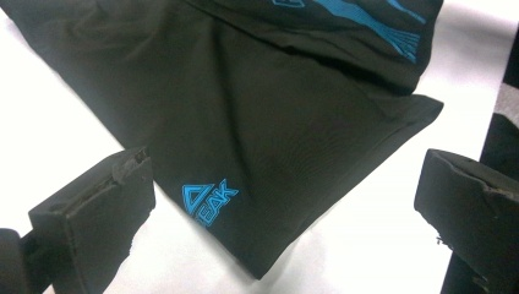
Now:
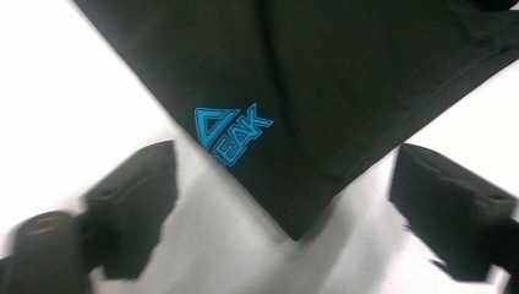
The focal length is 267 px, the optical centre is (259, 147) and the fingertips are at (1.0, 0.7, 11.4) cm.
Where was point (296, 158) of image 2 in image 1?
[256, 217]
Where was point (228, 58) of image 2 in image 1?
[206, 146]
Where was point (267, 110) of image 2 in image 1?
[234, 183]
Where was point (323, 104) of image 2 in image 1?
[276, 175]
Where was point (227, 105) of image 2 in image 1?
[205, 182]
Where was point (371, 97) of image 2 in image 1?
[312, 166]
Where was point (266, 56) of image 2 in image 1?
[233, 143]
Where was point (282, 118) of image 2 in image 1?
[245, 187]
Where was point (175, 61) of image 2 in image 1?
[168, 152]
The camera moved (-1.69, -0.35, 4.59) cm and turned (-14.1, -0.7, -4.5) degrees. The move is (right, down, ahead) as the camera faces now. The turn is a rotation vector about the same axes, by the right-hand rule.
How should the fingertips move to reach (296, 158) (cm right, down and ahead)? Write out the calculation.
Match in image 1: (256, 217)
Lens distortion: small
Corrected for the turn = (256, 217) rotated by (14.1, 0.7, 4.5) degrees = (257, 150)
Disparity in x = 257 - 296 = -39 px
Pixels from centre = 257 - 259 = -2 px
Depth = (focal length × move right - pixels from centre × move ahead) / disparity = (267 × (-1.69) - (-2) × 4.59) / (-39) = (-451.23 - (-9.18)) / (-39) = -442.05 / (-39) = 11.3 cm
Right of the camera = (x - centre x) × depth / focal length = (296 - 259) × 11.3 / 267 = 1.6 cm
Down from the camera = (y - centre y) × depth / focal length = (158 - 147) × 11.3 / 267 = 0.5 cm
Offset = (right, down, depth) - fingertips = (1.6, 0.5, 11.3) - (1.0, 0.7, 11.4) = (0.6, -0.2, -0.1) cm
Between the fingers? yes
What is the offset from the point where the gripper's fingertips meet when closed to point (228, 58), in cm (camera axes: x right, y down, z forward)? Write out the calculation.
Match in image 1: (206, 146)
Lens distortion: small
Corrected for the turn = (206, 146) rotated by (14.1, 0.7, 4.5) degrees = (211, 75)
Disparity in x = 211 - 228 = -17 px
Pixels from centre = 211 - 259 = -48 px
Depth = (focal length × move right - pixels from centre × move ahead) / disparity = (267 × (-1.69) - (-48) × 4.59) / (-17) = (-451.23 - (-220.32)) / (-17) = -230.91 / (-17) = 13.6 cm
Right of the camera = (x - centre x) × depth / focal length = (228 - 259) × 13.6 / 267 = -1.6 cm
Down from the camera = (y - centre y) × depth / focal length = (58 - 147) × 13.6 / 267 = -4.5 cm
Offset = (right, down, depth) - fingertips = (-1.6, -4.5, 13.6) - (1.0, 0.7, 11.4) = (-2.6, -5.2, 2.2) cm
Between the fingers? no
